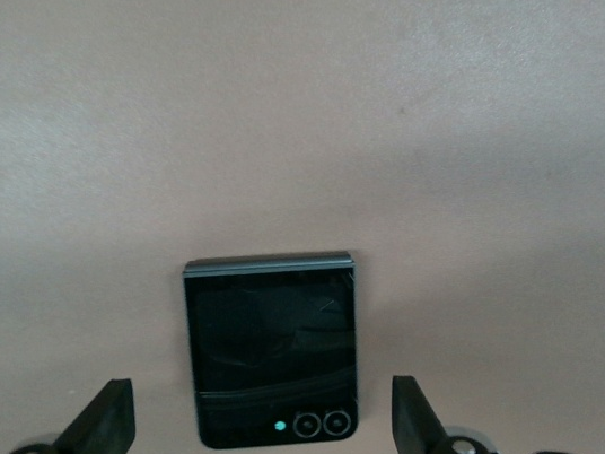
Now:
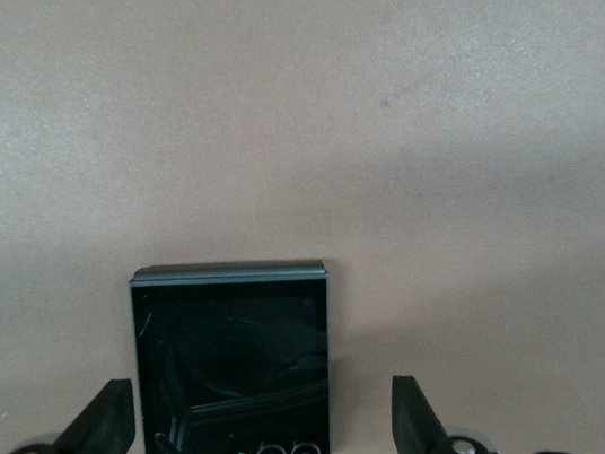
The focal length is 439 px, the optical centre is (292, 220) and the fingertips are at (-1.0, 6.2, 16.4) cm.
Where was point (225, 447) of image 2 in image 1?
[266, 416]
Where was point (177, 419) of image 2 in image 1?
[225, 392]
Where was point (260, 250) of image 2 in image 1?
[292, 243]
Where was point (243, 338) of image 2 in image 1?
[280, 321]
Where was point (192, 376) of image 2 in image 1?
[236, 355]
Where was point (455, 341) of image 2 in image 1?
[465, 321]
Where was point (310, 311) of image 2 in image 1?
[340, 295]
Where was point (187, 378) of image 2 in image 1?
[232, 357]
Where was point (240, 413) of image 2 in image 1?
[279, 387]
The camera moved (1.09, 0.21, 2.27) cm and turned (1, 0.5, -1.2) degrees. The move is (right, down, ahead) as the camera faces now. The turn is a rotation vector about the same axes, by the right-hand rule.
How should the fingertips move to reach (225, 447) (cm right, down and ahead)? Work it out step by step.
In image 1: (266, 416)
Lens distortion: small
Without the rotation = (266, 416) rotated by (-1, -0.5, 1.2) degrees = (258, 425)
Shift in x = 258 - 225 = 33 px
Pixels from centre = 258 - 292 = -34 px
Depth = (focal length * move right - pixels from centre * move ahead) / shift = (439 * 1.09 - (-34) * 2.27) / 33 = (478.51 - (-77.18)) / 33 = 555.69 / 33 = 16.8 cm
Right of the camera = (x - centre x) * depth / focal length = (225 - 292) * 16.8 / 439 = -2.6 cm
Down from the camera = (y - centre y) * depth / focal length = (447 - 220) * 16.8 / 439 = 8.7 cm
From the fingertips = (right, down, depth) - fingertips = (-2.6, 8.7, 16.8) - (-1.0, 6.2, 16.4) = (-1.6, 2.5, 0.4) cm
Would the fingertips close on that exact spot? no
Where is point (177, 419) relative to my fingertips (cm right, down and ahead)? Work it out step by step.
In image 1: (225, 392)
Lens distortion: small
Without the rotation = (225, 392) rotated by (-1, -0.5, 1.2) degrees = (217, 400)
Shift in x = 217 - 177 = 40 px
Pixels from centre = 217 - 292 = -75 px
Depth = (focal length * move right - pixels from centre * move ahead) / shift = (439 * 1.09 - (-75) * 2.27) / 40 = (478.51 - (-170.25)) / 40 = 648.76 / 40 = 16.2 cm
Right of the camera = (x - centre x) * depth / focal length = (177 - 292) * 16.2 / 439 = -4.2 cm
Down from the camera = (y - centre y) * depth / focal length = (419 - 220) * 16.2 / 439 = 7.3 cm
From the fingertips = (right, down, depth) - fingertips = (-4.2, 7.3, 16.2) - (-1.0, 6.2, 16.4) = (-3.2, 1.1, -0.2) cm
Would the fingertips close on that exact spot? maybe
